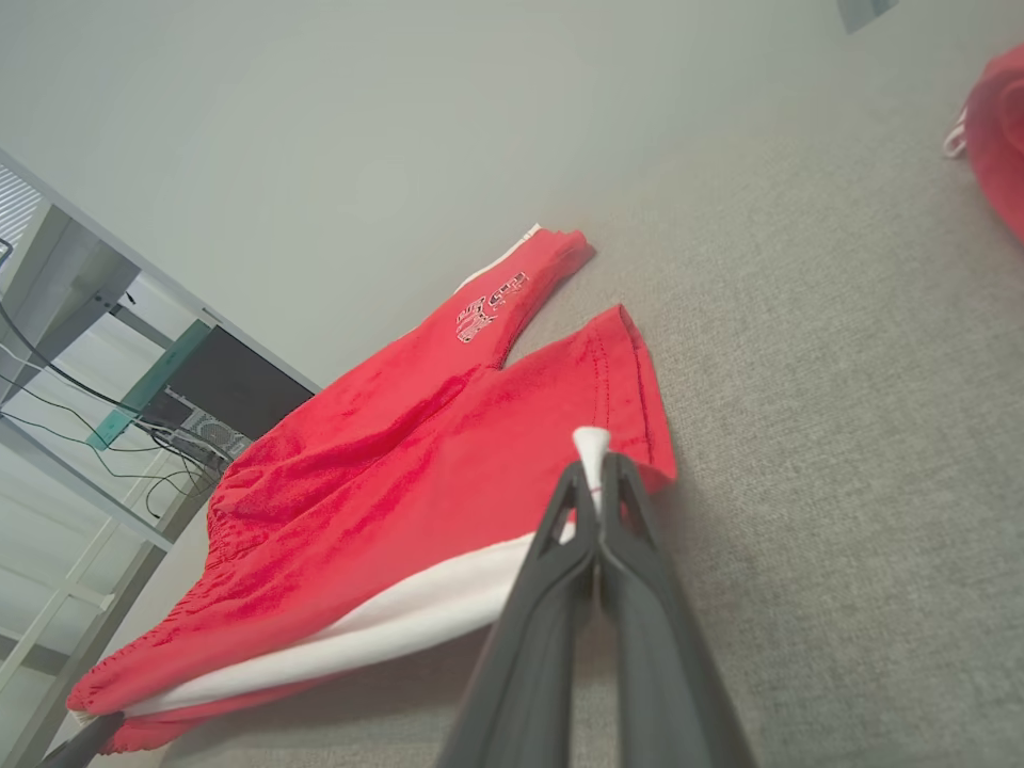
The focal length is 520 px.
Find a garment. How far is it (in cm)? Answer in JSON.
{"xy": [376, 508], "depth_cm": 24.8}
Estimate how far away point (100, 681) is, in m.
0.236
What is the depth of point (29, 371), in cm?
118.2
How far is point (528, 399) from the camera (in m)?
0.225
